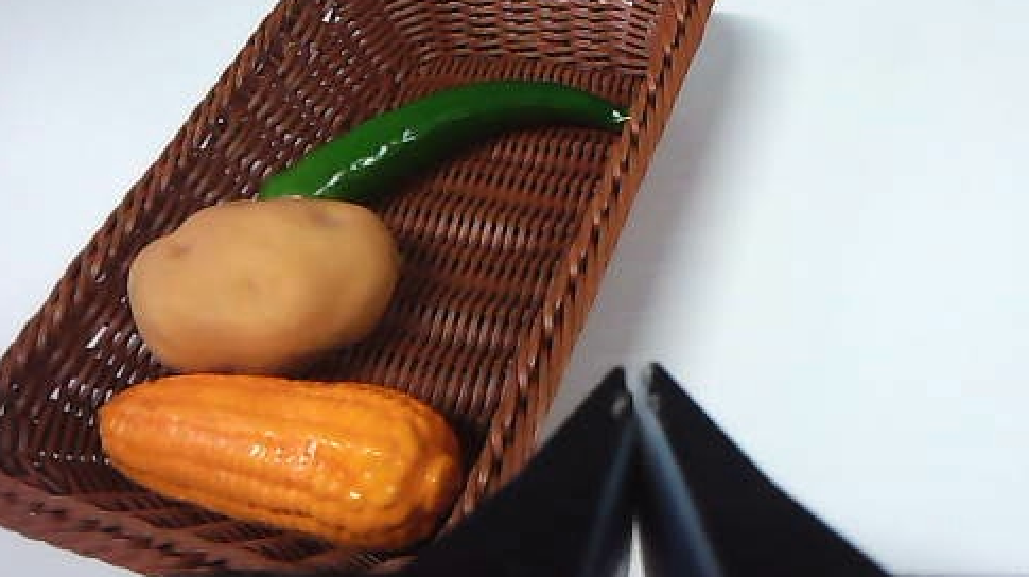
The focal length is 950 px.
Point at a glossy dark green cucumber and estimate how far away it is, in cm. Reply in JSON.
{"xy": [359, 166], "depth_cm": 39.0}
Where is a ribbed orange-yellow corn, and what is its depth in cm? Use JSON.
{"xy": [340, 463], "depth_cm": 28.7}
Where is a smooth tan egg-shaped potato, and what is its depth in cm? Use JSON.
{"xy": [262, 285], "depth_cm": 32.7}
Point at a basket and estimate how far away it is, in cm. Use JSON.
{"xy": [402, 13], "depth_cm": 46.9}
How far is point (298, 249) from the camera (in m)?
0.334
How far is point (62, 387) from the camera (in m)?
0.342
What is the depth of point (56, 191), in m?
0.484
